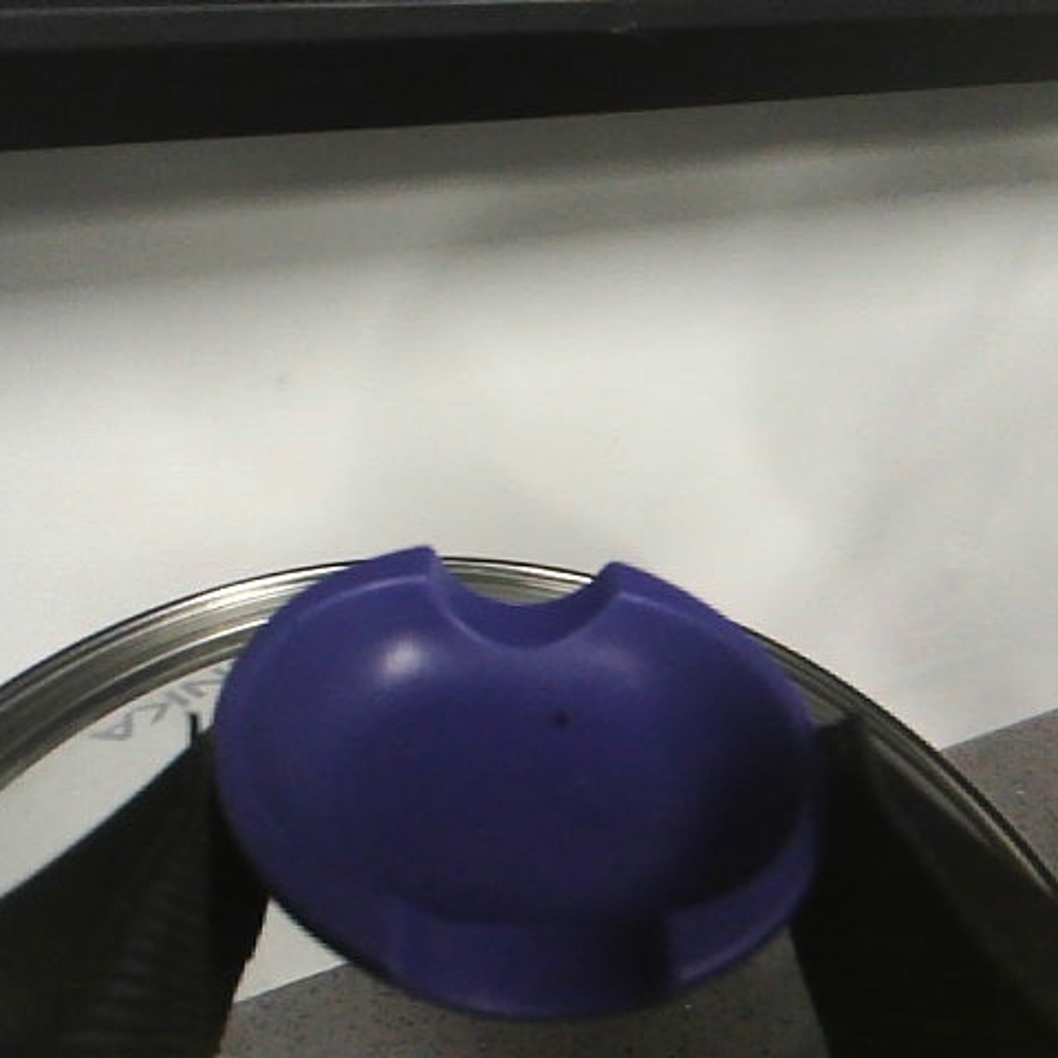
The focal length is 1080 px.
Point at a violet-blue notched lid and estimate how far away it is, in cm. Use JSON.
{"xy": [541, 810], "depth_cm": 11.1}
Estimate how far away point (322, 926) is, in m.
0.089
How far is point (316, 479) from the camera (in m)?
0.304
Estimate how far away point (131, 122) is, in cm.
19.0
